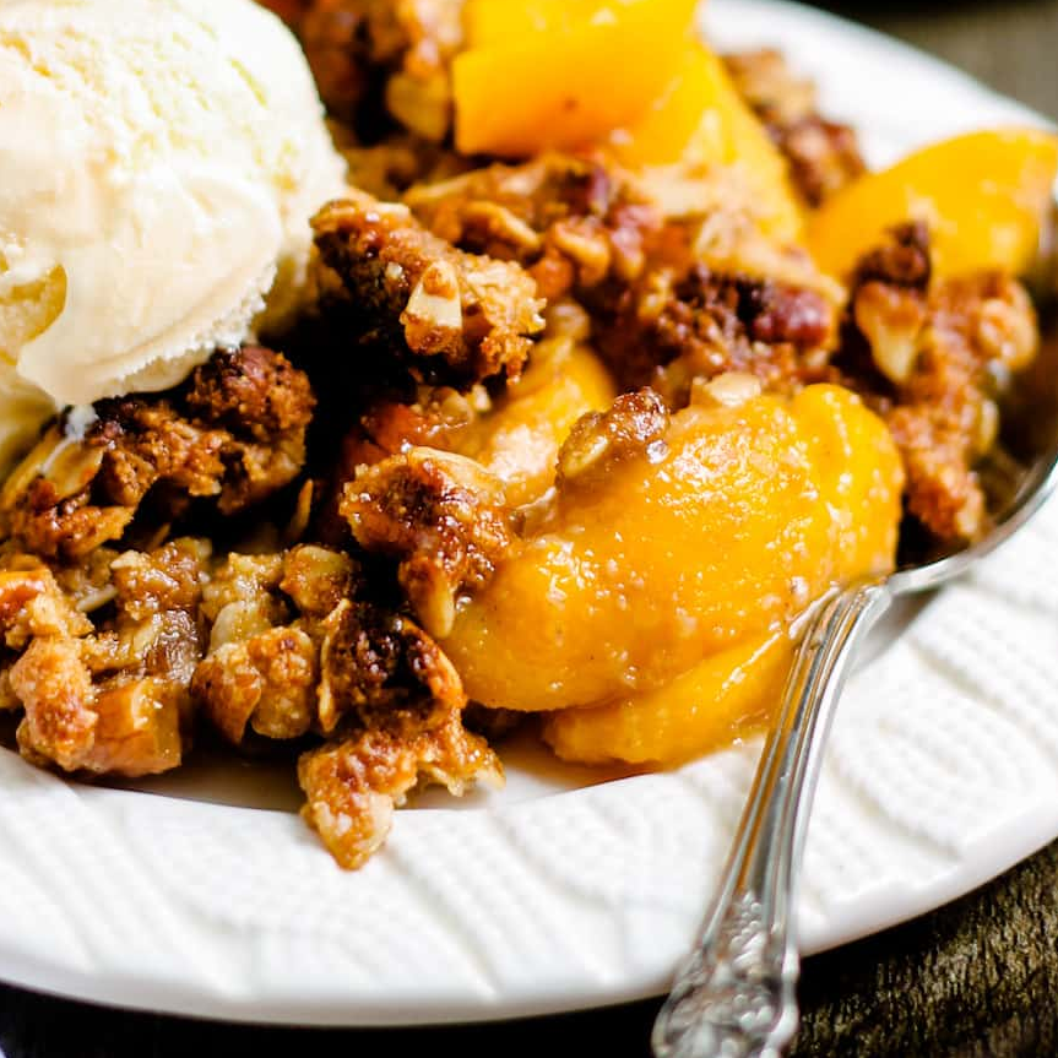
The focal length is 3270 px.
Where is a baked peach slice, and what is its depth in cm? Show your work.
Position in the image: (681, 543)
Edge pixels: (460, 672), (883, 429)
Apparent span = sqrt((883 - 460)^2 + (672 - 429)^2) = 488 px
Physical span: about 4.9 cm
Distance from the camera = focal length * physical span / apparent span = 3270 * 4.9 / 488 = 32.8 cm
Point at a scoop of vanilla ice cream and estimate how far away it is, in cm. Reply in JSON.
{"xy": [54, 201], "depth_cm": 34.0}
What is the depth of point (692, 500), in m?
0.329
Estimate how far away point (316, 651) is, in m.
0.329
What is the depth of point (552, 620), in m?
0.325
